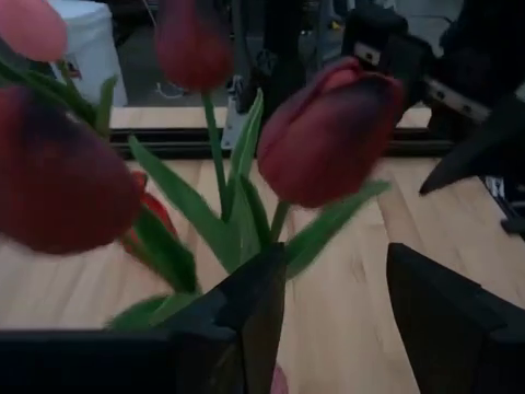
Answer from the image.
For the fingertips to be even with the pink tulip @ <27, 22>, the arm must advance 116mm.
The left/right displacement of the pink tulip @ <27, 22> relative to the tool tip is 164mm to the left.
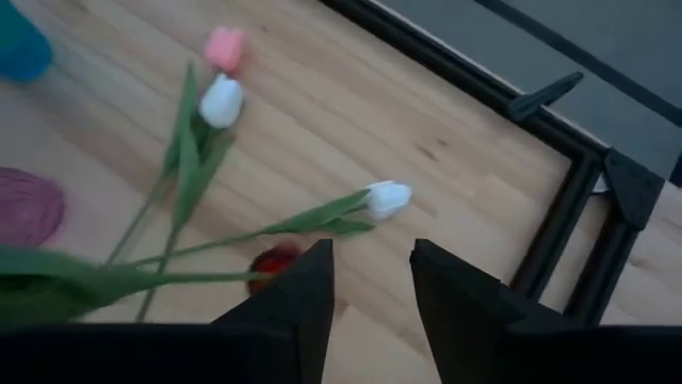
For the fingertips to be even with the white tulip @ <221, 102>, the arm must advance 223mm.
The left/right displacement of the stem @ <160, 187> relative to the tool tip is 181mm to the left.
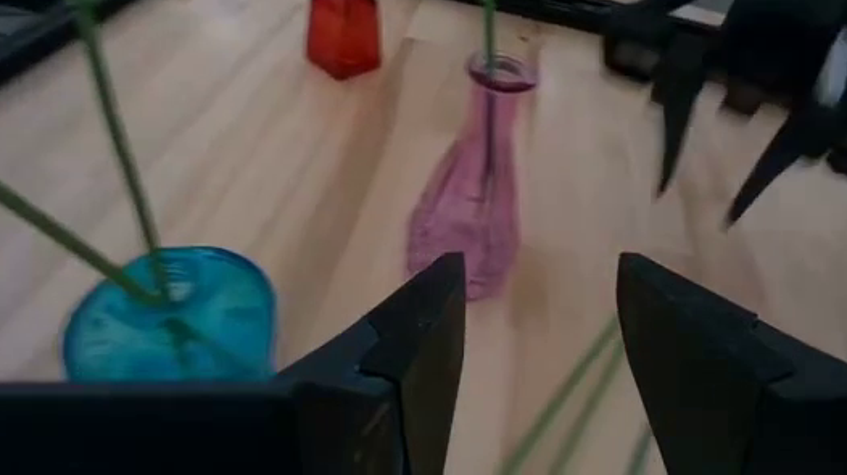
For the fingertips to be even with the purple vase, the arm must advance 179mm.
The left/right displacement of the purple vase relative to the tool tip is 30mm to the left.
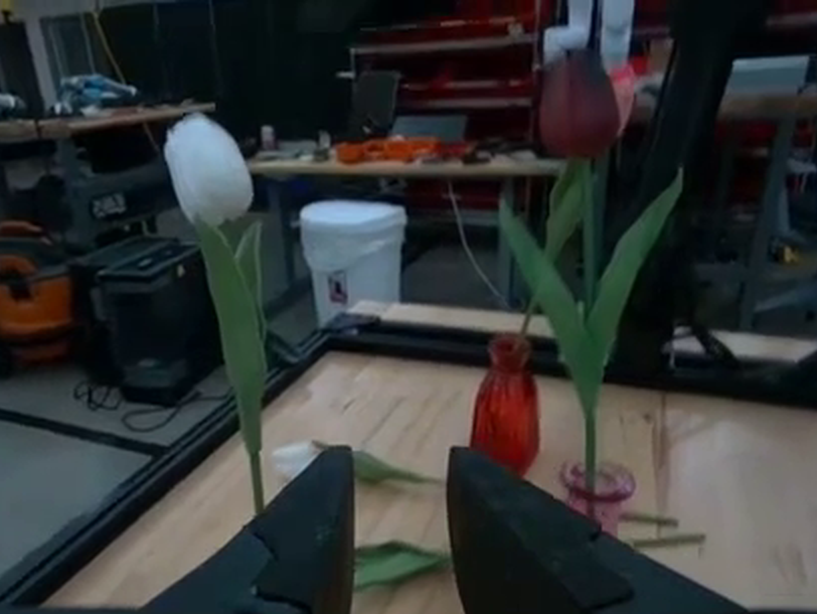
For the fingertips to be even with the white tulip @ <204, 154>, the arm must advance 188mm.
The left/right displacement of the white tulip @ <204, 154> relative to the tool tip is 71mm to the left.
